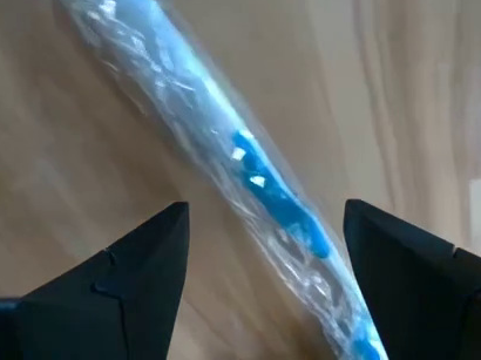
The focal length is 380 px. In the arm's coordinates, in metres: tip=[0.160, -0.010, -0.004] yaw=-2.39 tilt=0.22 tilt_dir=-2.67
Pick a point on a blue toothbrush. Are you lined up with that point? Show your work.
Blue toothbrush: pixel (275, 194)
Going straight down, the gripper lands at: (266, 198)
Offset right in the picture ≈ 0.003 m
Offset up in the picture ≈ 0.002 m
Picture right, in the arm's axes = (cos(yaw), sin(yaw)) = (cos(-2.39), sin(-2.39)) = (-0.731, -0.683)
Picture up, in the arm's axes = (-sin(yaw), cos(yaw)) = (0.683, -0.731)
Move = offset right * picture right + offset up * picture up = 0.003 * (-0.731, -0.683) + 0.002 * (0.683, -0.731) = (-0.001, -0.004) m
Goal = tip + move = (0.160, -0.010) + (-0.001, -0.004) = (0.159, -0.014) m
Distance to move = sqrt((-0.001)^2 + (-0.004)^2) = 0.004 m
Lined up (within 0.02 m)? 0.004 < 0.02, so yes
